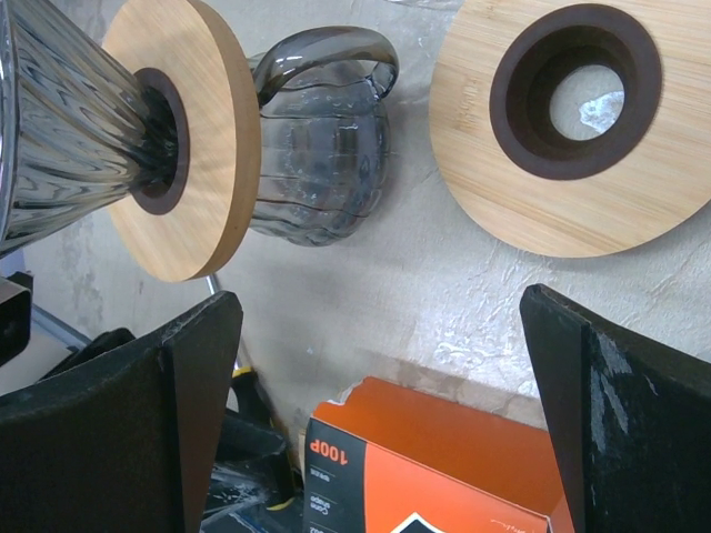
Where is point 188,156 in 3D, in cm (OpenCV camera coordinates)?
(-6.5, -4.3, 19.1)

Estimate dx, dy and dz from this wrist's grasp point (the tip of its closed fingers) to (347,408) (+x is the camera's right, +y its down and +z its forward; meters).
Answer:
(-0.009, 0.045, 0.103)

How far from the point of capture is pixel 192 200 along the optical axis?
0.636 ft

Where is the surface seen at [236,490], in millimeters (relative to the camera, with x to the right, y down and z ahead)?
(-66, 123, 266)

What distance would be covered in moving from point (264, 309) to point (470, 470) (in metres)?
0.194

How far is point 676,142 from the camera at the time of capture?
0.152 m

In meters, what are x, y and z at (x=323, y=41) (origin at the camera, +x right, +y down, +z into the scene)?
(-0.012, -0.085, 0.185)

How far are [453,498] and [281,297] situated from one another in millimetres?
183

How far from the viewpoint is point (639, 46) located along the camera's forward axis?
156 mm

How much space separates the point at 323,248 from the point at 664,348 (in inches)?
9.06

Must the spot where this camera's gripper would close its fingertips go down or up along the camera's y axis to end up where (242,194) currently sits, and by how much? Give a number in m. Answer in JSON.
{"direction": "up", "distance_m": 0.055}

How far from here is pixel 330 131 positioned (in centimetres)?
22.3

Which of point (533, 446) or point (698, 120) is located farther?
point (533, 446)

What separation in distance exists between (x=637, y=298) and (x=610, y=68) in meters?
0.091

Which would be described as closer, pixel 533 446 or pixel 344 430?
pixel 533 446

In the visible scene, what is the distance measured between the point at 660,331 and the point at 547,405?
0.096m

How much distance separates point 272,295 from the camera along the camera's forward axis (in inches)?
13.35

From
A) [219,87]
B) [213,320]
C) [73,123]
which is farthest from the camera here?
[219,87]

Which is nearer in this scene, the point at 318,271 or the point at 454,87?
the point at 454,87

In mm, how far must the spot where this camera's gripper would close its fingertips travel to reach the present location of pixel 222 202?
82

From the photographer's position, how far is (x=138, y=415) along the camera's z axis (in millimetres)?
87

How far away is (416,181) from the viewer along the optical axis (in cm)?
25.2

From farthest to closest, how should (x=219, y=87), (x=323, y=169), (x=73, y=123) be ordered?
(x=323, y=169) → (x=219, y=87) → (x=73, y=123)

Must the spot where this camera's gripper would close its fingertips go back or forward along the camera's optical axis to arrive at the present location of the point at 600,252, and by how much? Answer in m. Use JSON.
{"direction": "forward", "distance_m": 0.025}

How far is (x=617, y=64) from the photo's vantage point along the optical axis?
17.3 centimetres

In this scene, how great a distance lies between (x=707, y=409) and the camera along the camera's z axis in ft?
0.198

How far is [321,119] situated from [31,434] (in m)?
0.182
